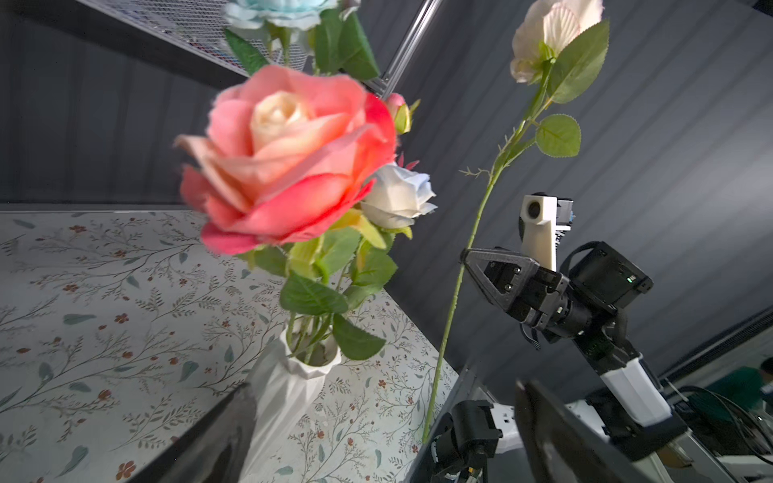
If I tell the robot to shift its gripper rightward in the camera frame, will that help it reach the white vase?
no
To close the horizontal gap between the white vase and the gripper by moving only the white vase, should it be shifted left or right?
right
